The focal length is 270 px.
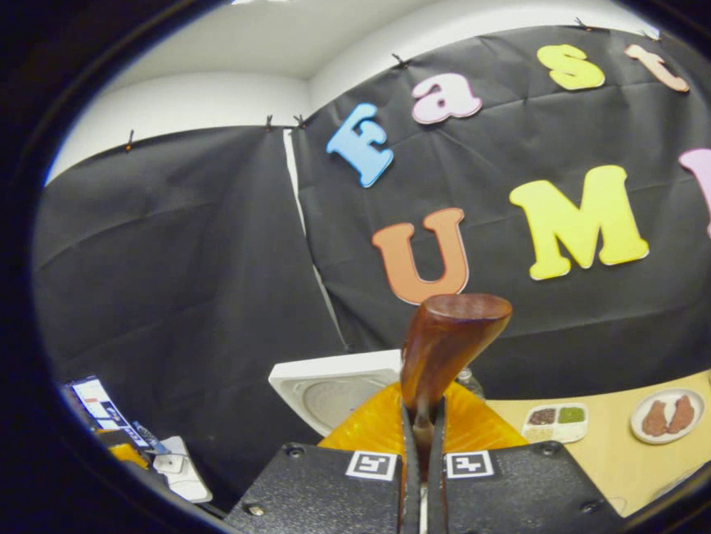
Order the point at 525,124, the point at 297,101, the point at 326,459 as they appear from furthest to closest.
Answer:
the point at 297,101 → the point at 525,124 → the point at 326,459

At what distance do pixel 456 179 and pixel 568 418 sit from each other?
815mm

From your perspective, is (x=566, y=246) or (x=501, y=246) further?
(x=501, y=246)

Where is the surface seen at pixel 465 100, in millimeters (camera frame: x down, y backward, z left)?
(-620, -636, -306)

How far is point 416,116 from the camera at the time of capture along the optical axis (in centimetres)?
74.7

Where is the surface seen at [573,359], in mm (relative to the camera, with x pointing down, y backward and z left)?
(300, -511, -599)

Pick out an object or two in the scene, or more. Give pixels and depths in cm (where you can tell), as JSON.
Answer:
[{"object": "plate", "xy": [666, 415]}, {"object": "spoon", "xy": [447, 346], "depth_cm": 7.7}, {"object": "small compartment tray", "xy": [557, 423], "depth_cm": 37.6}, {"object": "cooker lid", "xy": [324, 391], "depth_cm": 34.5}]

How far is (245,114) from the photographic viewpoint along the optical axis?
127.1cm

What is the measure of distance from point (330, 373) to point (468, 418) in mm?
268

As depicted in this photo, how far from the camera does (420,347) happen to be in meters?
0.08

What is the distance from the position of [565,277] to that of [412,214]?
1.664 ft

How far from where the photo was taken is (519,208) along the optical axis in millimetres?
610

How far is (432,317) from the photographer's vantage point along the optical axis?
0.08 metres

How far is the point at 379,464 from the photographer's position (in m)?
0.06

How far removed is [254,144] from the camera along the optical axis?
1.07 meters

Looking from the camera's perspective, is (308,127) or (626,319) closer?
(626,319)

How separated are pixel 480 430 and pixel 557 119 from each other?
86.0 cm

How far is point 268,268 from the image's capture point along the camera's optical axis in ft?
3.15
